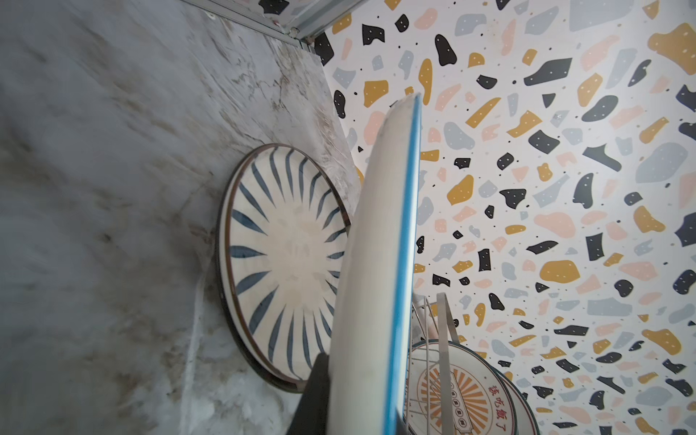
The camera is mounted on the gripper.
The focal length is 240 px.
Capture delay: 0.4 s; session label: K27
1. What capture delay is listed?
0.4 s
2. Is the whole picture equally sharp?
No, the nearby white object and parts of the marbled surface look soft, while the speckled wall is clearer.
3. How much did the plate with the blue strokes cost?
Can't tell from the photo.
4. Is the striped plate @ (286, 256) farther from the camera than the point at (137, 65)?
Yes
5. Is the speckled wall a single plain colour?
No, it's multicoloured.
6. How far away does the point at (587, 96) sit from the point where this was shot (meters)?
0.380 m
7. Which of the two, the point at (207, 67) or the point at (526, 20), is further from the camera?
The point at (526, 20)
